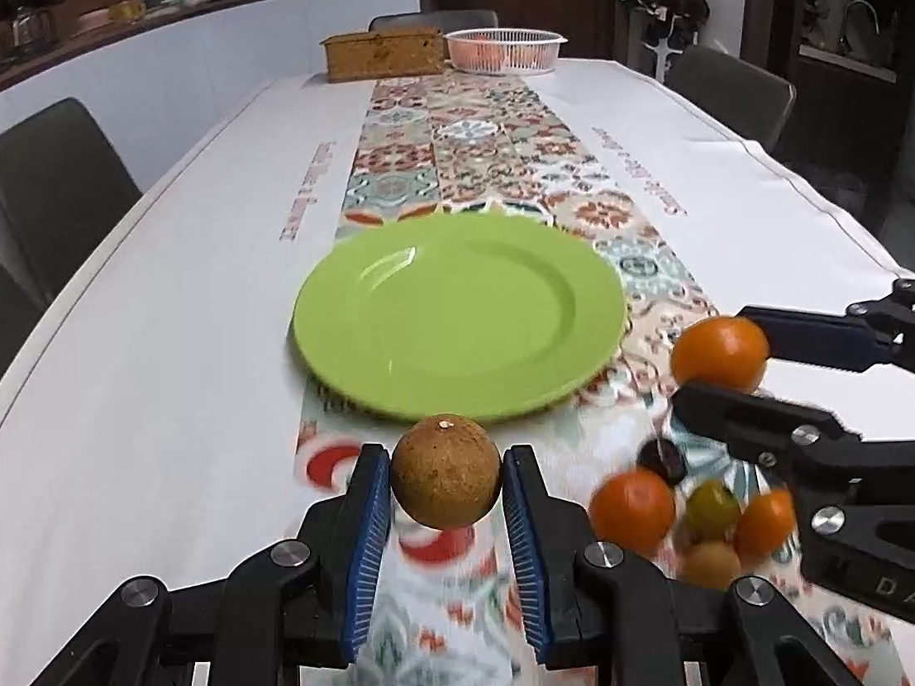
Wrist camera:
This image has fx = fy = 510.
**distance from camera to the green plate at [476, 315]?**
~0.339 m.

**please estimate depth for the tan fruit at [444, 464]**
~0.114 m.

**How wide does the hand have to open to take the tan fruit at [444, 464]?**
~0.025 m.

